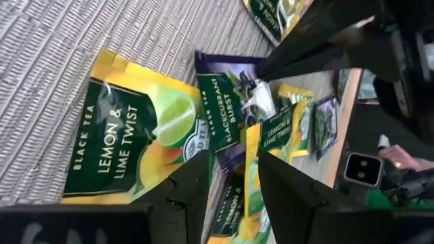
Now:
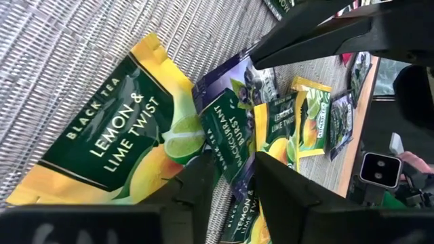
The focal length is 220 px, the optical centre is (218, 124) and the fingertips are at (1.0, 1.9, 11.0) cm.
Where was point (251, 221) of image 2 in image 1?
[239, 216]
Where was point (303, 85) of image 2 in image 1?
[289, 92]
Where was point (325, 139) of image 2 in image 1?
[309, 141]
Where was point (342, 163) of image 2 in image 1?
[327, 163]
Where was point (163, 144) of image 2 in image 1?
[156, 138]
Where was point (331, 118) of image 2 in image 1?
[316, 122]
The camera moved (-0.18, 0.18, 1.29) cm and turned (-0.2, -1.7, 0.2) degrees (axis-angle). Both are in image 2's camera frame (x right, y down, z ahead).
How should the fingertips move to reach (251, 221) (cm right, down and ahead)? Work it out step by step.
In image 1: (239, 216)
Lens distortion: small
Without the rotation = (239, 216) rotated by (0.2, 1.7, -0.2) degrees = (246, 215)
Parallax in y = 215 − 221 = -6 px, too small to triangulate
Depth ≈ 13.8 cm
Right of the camera = (x − centre x) × depth ÷ focal length = (251 − 218) × 13.8 ÷ 220 = 2.1 cm
Down from the camera = (y − centre y) × depth ÷ focal length = (221 − 124) × 13.8 ÷ 220 = 6.1 cm
From the fingertips = (right, down, depth) − fingertips = (2.1, 6.1, 13.8) − (1.0, 1.9, 11.0) = (1.1, 4.2, 2.8) cm
Would the fingertips close on that exact spot? no
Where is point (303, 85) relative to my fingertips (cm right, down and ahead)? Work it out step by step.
In image 1: (289, 92)
Lens distortion: small
Without the rotation = (289, 92) rotated by (0.2, 1.7, -0.2) degrees = (296, 91)
Parallax in x = 296 − 303 = -7 px, too small to triangulate
Depth ≈ 17.1 cm
Right of the camera = (x − centre x) × depth ÷ focal length = (303 − 218) × 17.1 ÷ 220 = 6.6 cm
Down from the camera = (y − centre y) × depth ÷ focal length = (85 − 124) × 17.1 ÷ 220 = -3.0 cm
From the fingertips = (right, down, depth) − fingertips = (6.6, -3.0, 17.1) − (1.0, 1.9, 11.0) = (5.6, -4.9, 6.1) cm
Would the fingertips close on that exact spot? no
